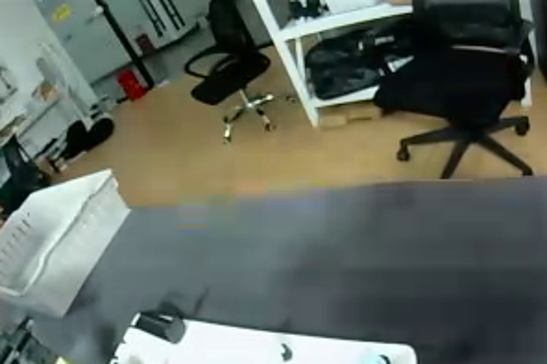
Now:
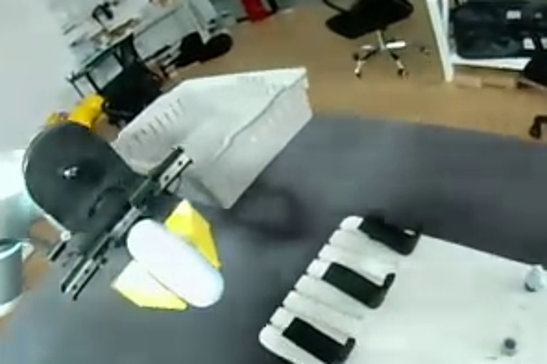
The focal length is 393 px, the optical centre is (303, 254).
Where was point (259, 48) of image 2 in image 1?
[138, 128]
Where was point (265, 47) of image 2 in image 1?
[143, 126]
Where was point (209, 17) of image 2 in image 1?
[91, 103]
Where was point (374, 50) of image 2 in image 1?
[241, 110]
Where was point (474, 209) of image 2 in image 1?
[245, 282]
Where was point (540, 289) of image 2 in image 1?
[296, 355]
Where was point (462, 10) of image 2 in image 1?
[316, 52]
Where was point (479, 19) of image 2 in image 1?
[332, 57]
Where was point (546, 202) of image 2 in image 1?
[315, 257]
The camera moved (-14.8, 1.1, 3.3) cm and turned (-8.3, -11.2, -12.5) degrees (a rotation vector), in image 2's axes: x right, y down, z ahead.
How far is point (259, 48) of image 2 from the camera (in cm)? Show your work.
Same point in image 1: (138, 128)
Lens distortion: too large to triangulate
Depth by eye: about 330.4 cm
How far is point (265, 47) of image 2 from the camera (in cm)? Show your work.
Same point in image 1: (143, 126)
Lens distortion: too large to triangulate
Depth by eye: about 326.7 cm
